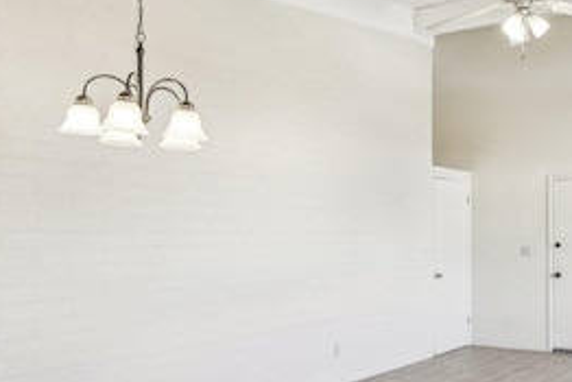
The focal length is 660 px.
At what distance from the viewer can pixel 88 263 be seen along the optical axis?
4.35 m

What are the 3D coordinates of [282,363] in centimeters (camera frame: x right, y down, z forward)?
(0, 139, 534)

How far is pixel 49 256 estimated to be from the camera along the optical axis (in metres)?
4.20

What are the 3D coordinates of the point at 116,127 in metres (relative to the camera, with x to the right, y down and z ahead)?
(-0.68, -0.26, 3.04)

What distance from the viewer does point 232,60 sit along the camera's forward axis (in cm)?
513

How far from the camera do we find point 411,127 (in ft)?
21.6

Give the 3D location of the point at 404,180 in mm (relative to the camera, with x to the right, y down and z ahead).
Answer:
(1201, -105, 6481)

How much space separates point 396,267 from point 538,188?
2.03 metres

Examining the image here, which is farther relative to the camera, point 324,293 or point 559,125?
point 559,125

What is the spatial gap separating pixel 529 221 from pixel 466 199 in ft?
2.58

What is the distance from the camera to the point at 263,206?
5261 mm

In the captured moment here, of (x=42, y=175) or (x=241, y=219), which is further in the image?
(x=241, y=219)

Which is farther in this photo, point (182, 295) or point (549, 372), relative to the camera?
point (549, 372)

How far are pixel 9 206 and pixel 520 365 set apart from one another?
470 centimetres

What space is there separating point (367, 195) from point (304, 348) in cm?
152

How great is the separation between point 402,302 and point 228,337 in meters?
2.11

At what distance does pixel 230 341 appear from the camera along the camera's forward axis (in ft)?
16.4

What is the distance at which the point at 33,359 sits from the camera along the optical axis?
4.10 metres

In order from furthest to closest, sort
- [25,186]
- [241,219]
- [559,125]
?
[559,125] → [241,219] → [25,186]

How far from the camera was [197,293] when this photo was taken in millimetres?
4832

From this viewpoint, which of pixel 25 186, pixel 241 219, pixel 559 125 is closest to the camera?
pixel 25 186

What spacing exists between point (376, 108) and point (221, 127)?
5.91 ft

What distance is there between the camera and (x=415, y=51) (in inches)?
263
